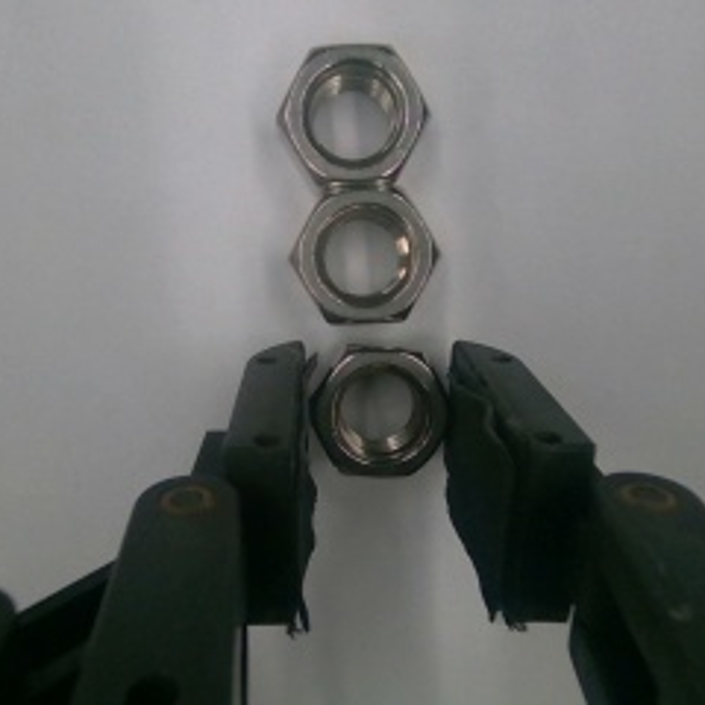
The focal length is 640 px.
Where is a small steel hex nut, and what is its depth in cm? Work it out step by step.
Position in the image: (348, 66)
Edges: (280, 114), (427, 114)
Size in pixels = 427 − 280 = 147 px
Real size ≈ 2.2 cm
Depth = focal length × real size / size in pixels = 640 × 2.2 / 147 = 9.6 cm
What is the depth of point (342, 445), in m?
0.090
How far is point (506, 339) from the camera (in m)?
0.112
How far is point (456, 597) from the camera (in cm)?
11.8
